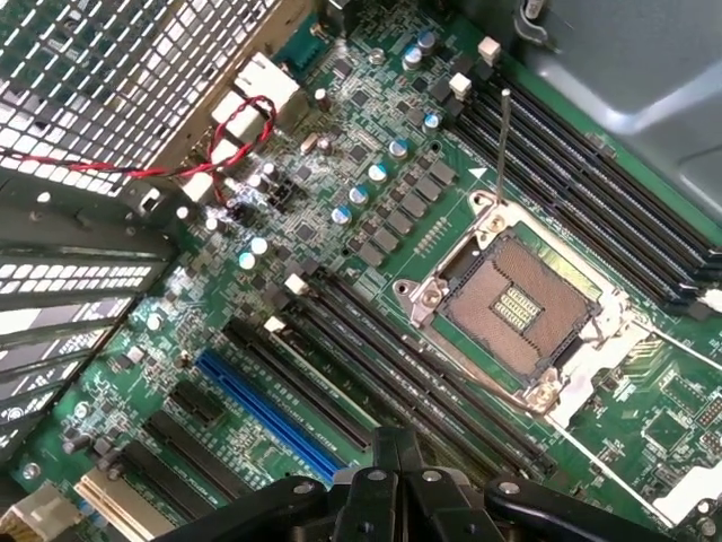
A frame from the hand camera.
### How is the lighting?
The scene is brightly lit, with some glare on the metal parts.

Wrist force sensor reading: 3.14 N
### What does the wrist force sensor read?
The wrist force sensor reads 3.14 N.

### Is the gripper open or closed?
It looks closed.

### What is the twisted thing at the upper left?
It is a twisted pair of red and black wires.

### Which one is farther, camera-wise: the surface at <685, 72> or the surface at <302, 418>? Answer in JSON.
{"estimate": "surface at <302, 418>"}

